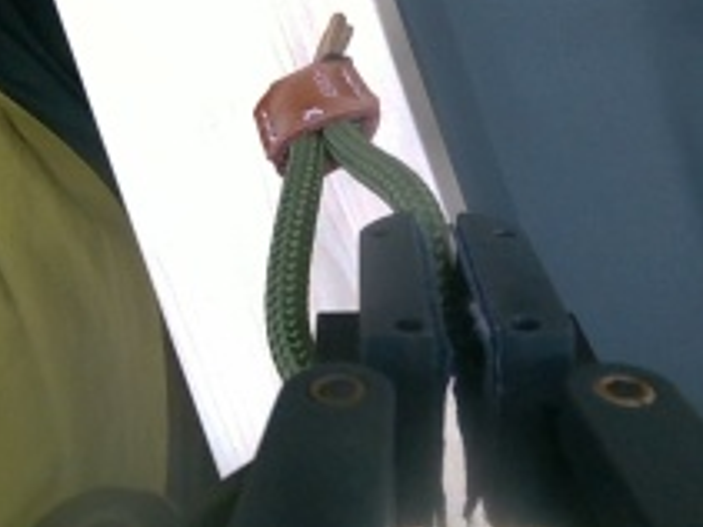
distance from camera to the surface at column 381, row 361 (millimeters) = 79
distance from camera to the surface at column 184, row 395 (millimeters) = 388
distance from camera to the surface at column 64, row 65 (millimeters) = 375
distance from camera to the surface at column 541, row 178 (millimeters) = 280
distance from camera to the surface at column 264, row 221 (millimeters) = 297
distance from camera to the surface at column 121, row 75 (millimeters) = 294
